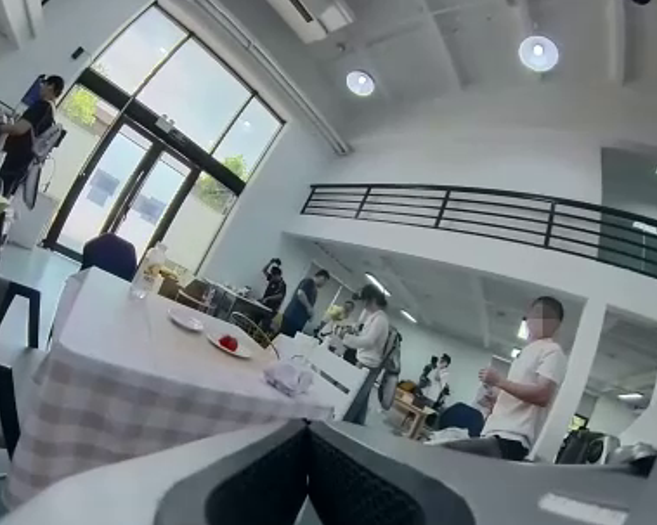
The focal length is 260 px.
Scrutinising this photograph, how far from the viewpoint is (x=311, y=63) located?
189.84 inches

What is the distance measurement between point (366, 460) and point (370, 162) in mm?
5733

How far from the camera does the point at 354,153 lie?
578.3 centimetres

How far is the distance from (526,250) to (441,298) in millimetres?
2429

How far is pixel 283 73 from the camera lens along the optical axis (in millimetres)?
4388

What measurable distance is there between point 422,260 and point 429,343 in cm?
299.3

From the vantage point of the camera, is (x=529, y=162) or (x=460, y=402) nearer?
(x=460, y=402)

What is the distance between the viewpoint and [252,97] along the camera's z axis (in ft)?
15.365

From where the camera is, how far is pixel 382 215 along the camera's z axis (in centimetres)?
451.3

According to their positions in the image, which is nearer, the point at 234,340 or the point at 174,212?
the point at 234,340

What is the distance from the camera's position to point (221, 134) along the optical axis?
440.5 centimetres

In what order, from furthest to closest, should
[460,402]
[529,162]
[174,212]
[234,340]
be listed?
1. [174,212]
2. [529,162]
3. [460,402]
4. [234,340]

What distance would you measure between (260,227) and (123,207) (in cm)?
252.5

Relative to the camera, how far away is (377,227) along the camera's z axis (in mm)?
4414

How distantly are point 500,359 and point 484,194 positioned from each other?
3.883 metres

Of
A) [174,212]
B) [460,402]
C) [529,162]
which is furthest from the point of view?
[174,212]

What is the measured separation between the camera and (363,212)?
479.7 cm

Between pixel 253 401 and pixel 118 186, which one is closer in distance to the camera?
pixel 253 401

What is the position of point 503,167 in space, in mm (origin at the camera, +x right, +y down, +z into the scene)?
(2656, -1500, 3567)

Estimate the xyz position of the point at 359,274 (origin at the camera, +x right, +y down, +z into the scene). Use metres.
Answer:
(0.767, 0.291, 6.402)

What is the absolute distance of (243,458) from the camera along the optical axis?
0.061 metres

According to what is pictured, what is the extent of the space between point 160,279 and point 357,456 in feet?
13.782

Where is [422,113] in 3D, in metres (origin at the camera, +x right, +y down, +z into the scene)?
(1.940, -3.111, 5.028)
